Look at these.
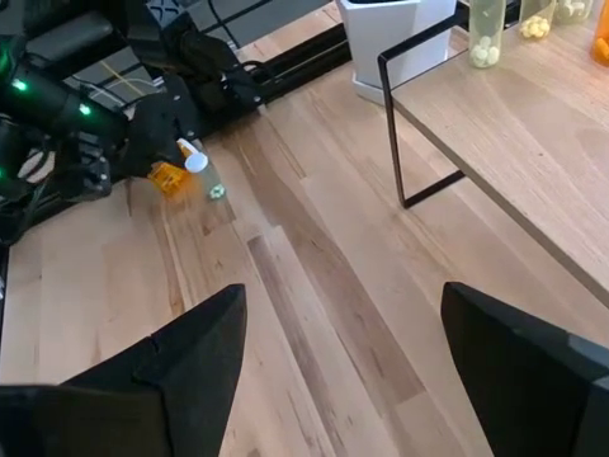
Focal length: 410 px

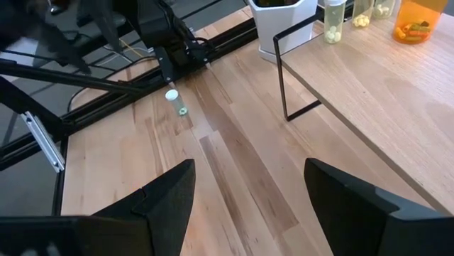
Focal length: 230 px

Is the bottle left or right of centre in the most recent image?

right

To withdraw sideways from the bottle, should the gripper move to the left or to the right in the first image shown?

left

